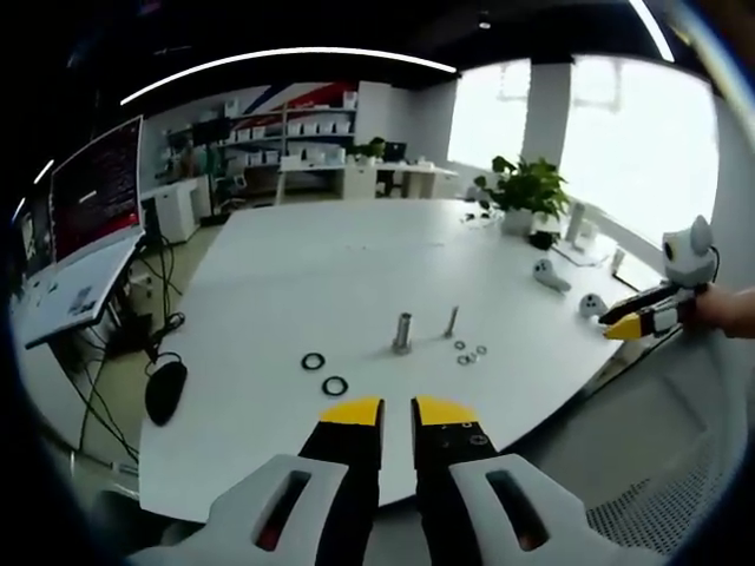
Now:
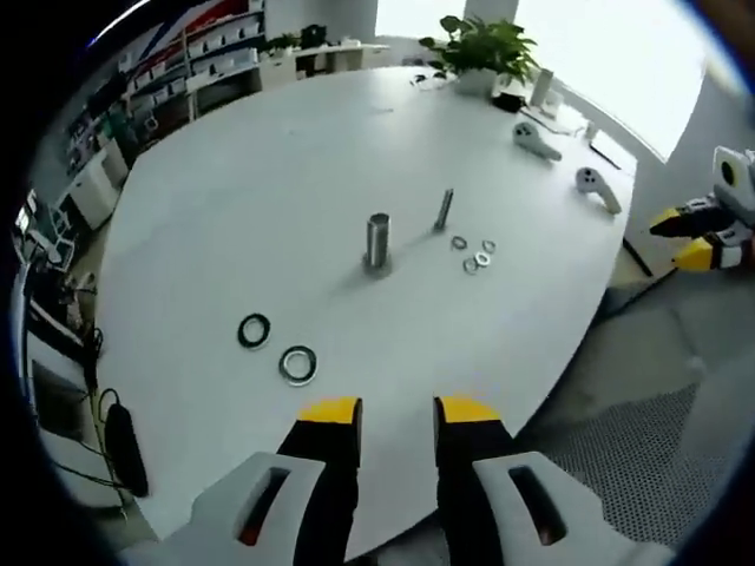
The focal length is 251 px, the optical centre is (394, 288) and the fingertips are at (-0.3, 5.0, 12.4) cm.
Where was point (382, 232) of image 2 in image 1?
[406, 324]
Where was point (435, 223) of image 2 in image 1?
[446, 330]
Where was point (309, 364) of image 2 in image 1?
[342, 387]
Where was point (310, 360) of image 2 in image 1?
[343, 386]
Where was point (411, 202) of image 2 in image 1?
[431, 313]
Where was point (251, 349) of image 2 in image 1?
[309, 371]
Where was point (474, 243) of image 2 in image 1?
[471, 346]
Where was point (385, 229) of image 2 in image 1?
[408, 322]
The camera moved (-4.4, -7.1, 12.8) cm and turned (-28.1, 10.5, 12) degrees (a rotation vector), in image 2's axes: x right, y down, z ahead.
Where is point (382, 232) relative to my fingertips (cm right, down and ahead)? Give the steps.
In image 1: (406, 324)
Lens distortion: small
With the camera's turn undone = (406, 324) rotated by (28.1, -10.5, -12) degrees = (353, 199)
Shift in y = 199 - 232 = -33 px
Pixels from centre = 199 - 288 = -89 px
Depth = (focal length × move down - pixels from centre × move ahead) / shift = (251 × (-7.1) - (-89) × 12.8) / (-33) = (-1782.1 - (-1139.2)) / (-33) = -642.9 / (-33) = 19.5 cm
Right of the camera = (x - centre x) × depth / focal length = (382 - 394) × 19.5 / 251 = -0.9 cm
Down from the camera = (y - centre y) × depth / focal length = (232 - 288) × 19.5 / 251 = -4.4 cm
From the fingertips = (right, down, depth) - fingertips = (-0.9, -4.4, 19.5) - (-0.3, 5.0, 12.4) = (-0.6, -9.4, 7.1) cm
Would closing now pinch that exact spot? no
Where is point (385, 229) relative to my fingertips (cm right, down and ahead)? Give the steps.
In image 1: (408, 322)
Lens distortion: too large to triangulate
Depth ≈ 20.1 cm
Right of the camera ≈ -0.8 cm
Down from the camera ≈ -4.9 cm
From the fingertips = (right, down, depth) - fingertips = (-0.8, -4.9, 20.1) - (-0.3, 5.0, 12.4) = (-0.5, -9.9, 7.7) cm
Would closing now pinch that exact spot? no
